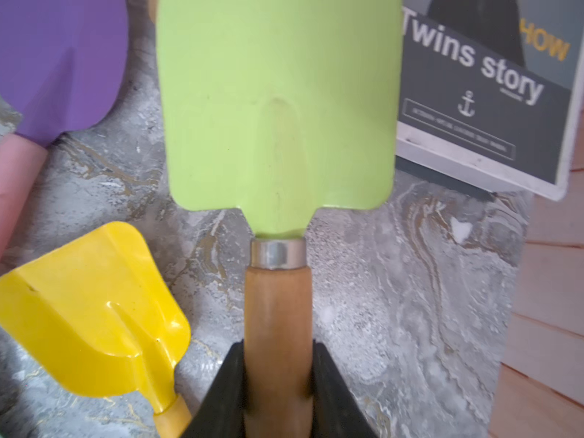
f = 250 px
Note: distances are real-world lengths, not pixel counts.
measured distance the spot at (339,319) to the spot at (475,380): 137 mm
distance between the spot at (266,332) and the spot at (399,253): 149 mm
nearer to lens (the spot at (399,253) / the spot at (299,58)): The spot at (299,58)
